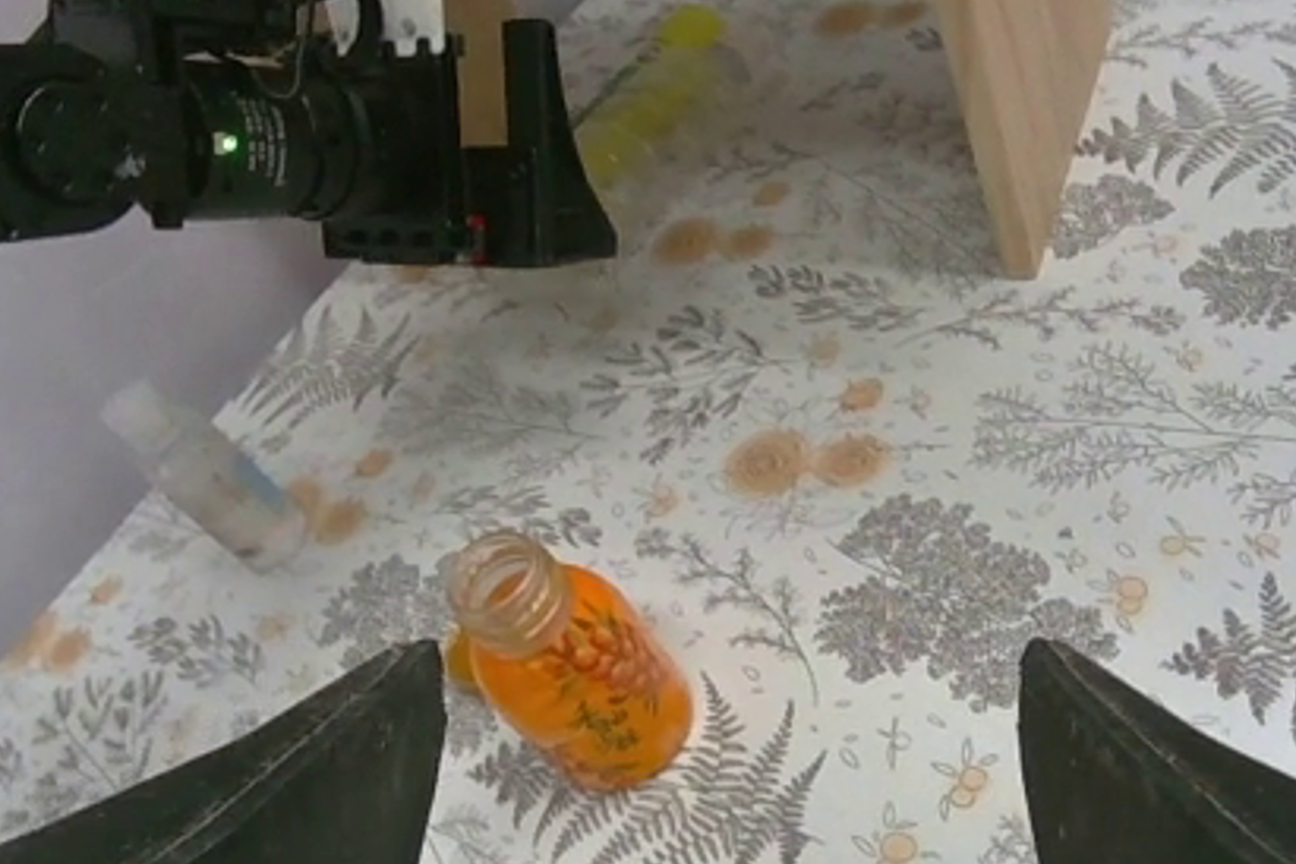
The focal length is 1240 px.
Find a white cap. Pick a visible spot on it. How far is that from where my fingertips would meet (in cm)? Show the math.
Where the fingertips would meet: at (727, 675), depth ≈ 14.9 cm
White cap: at (140, 408), depth ≈ 57.9 cm
Ahead = object depth - fingertip depth = 57.9 - 14.9 = 43.0 cm
Right of the fingertips ≈ -28.0 cm
Down from the fingertips ≈ -6.9 cm
Straight-line distance = √(ahead² + right² + down²) = √(43.0² + (-28.0)² + (-6.9)²) = 51.8 cm
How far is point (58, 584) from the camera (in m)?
0.734
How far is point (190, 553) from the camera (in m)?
0.683
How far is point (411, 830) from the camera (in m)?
0.137
